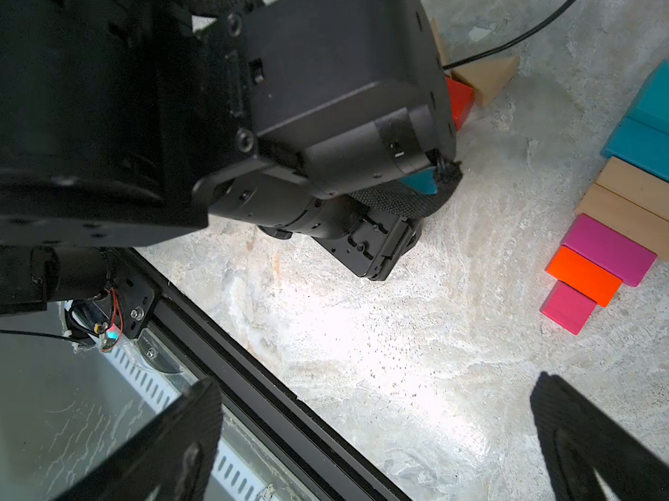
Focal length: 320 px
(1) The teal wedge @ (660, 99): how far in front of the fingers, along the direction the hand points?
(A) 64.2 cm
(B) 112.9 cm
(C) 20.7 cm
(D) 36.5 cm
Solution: C
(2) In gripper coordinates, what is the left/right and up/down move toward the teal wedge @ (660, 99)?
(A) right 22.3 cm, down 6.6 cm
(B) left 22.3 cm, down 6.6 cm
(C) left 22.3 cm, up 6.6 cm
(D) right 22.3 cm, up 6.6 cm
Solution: D
